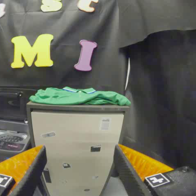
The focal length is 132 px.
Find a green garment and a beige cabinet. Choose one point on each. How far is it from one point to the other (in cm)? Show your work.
Green garment: at (79, 96), depth ≈ 52.5 cm
Beige cabinet: at (77, 151), depth ≈ 51.5 cm
Gap in the image plane ≈ 26.8 cm
Depth gap = 52.5 - 51.5 = 1.0 cm
Straight-line distance = √(gap in the image plane² + depth gap²) = √(26.8² + 1.0²) = 26.8 cm
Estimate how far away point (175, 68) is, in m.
0.498
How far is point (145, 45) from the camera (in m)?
0.723
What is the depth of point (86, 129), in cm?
49.4
